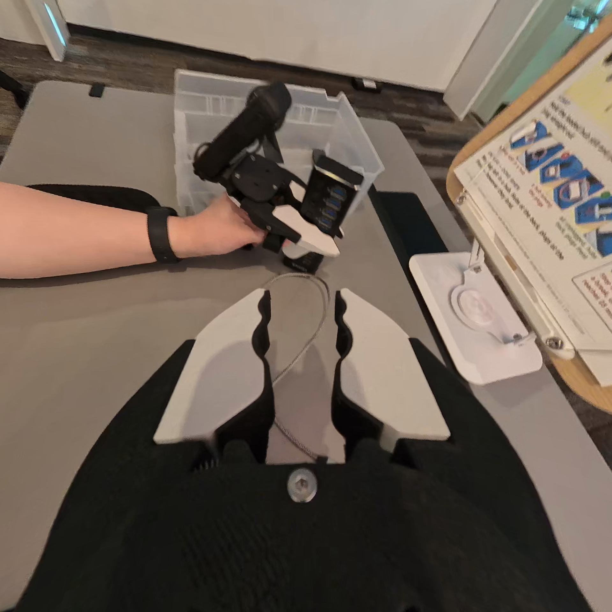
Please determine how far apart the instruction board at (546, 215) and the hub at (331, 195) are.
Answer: Approx. 0.221 m.
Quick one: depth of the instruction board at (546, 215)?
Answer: Approx. 0.263 m.
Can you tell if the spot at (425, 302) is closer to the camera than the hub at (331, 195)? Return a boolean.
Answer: False
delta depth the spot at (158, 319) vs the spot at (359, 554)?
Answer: Approx. 0.270 m.
